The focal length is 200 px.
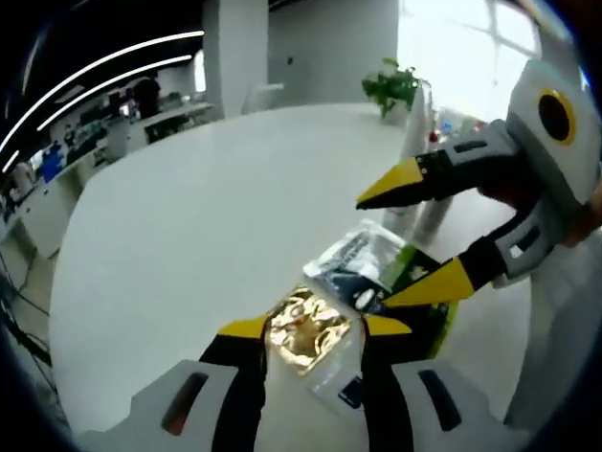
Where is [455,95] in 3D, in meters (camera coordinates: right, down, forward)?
(1.643, -1.399, 1.354)

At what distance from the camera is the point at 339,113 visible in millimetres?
921

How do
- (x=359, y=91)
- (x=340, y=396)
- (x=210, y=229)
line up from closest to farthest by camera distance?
(x=340, y=396), (x=210, y=229), (x=359, y=91)

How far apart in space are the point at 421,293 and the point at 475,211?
1.165ft

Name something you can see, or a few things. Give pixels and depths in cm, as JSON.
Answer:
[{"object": "tall pale container", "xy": [419, 140], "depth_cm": 16.3}, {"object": "potted plant", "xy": [390, 84], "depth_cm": 69.7}, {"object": "white table", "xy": [204, 207], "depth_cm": 29.0}, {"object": "gold foil sachet", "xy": [303, 327], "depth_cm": 16.0}]

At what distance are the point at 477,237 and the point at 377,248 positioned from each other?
196 mm

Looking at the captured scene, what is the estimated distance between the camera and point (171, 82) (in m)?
3.10

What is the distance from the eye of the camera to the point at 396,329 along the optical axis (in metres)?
0.08

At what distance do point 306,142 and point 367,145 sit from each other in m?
0.17

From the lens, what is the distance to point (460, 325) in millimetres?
142

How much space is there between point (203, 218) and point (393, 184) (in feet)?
0.83

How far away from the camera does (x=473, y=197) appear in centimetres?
33.1

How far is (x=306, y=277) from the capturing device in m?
0.20

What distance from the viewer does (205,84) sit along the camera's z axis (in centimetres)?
219.2

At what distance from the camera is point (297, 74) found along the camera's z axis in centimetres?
256.2

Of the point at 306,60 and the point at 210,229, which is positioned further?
the point at 306,60

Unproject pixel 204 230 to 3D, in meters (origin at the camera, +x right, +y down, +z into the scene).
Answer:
(-0.130, 0.006, 0.251)
